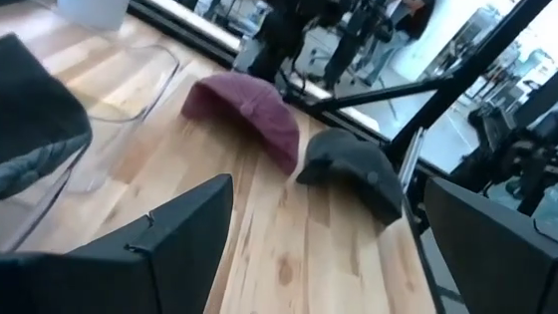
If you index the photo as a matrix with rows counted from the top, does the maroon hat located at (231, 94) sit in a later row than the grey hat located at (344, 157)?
no
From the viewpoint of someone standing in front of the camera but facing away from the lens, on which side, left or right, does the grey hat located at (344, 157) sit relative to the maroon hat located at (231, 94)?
right
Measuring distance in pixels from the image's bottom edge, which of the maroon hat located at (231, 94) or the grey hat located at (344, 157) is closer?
the grey hat
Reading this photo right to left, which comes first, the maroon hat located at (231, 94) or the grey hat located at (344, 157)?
the grey hat
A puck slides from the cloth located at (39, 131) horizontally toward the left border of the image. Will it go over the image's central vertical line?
no
